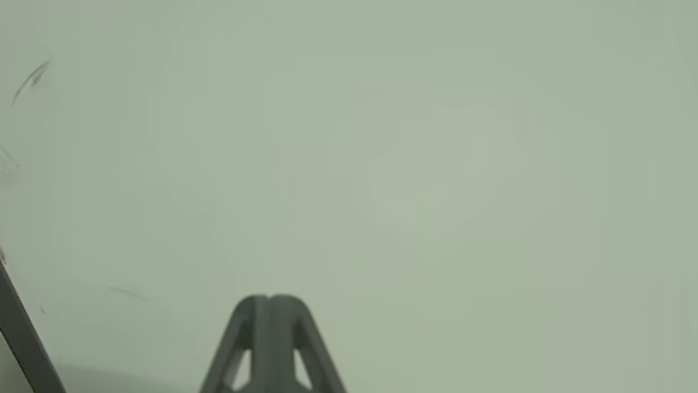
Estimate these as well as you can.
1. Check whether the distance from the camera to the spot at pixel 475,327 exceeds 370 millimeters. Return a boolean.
true
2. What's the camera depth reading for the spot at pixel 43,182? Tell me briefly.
Close to 589 millimeters.
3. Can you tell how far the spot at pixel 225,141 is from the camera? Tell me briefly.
Depth: 563 millimeters.
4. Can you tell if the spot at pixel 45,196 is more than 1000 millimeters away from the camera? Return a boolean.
false
